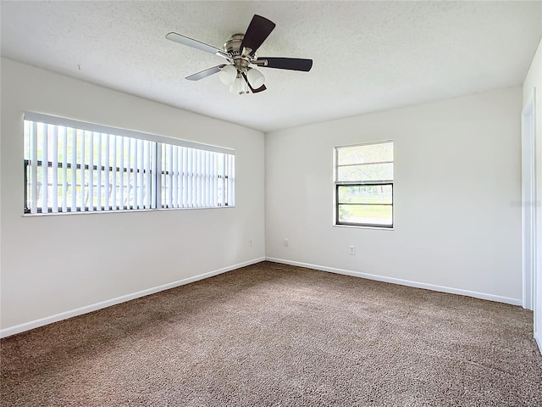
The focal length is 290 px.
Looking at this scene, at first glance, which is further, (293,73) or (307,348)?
(293,73)

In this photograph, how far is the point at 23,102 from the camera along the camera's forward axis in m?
2.69

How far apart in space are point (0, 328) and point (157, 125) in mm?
2612

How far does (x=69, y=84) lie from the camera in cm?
299

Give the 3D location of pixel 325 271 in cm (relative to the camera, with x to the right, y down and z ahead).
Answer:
(90, 112, 478)

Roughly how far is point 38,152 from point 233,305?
2.52 m

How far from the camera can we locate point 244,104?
152 inches

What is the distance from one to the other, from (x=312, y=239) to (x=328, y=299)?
1563mm

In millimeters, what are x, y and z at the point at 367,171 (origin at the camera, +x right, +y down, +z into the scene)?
(1491, -488, 4461)

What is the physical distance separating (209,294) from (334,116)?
3.17m

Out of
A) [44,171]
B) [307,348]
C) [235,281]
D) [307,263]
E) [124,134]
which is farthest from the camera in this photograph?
[307,263]

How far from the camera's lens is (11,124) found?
2.63 m

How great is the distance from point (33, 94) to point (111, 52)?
978 millimetres

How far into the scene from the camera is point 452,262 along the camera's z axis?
370cm

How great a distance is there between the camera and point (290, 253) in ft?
17.3

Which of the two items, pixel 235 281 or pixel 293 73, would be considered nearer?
pixel 293 73

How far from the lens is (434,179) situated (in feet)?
12.5

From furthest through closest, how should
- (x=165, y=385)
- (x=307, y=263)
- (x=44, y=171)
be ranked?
1. (x=307, y=263)
2. (x=44, y=171)
3. (x=165, y=385)

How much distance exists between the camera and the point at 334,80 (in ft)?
10.1

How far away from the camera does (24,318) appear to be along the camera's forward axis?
8.89ft

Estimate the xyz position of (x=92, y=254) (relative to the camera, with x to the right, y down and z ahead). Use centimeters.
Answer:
(-196, 56, 319)

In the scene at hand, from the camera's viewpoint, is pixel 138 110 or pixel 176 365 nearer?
pixel 176 365

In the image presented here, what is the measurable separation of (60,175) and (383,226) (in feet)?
13.4
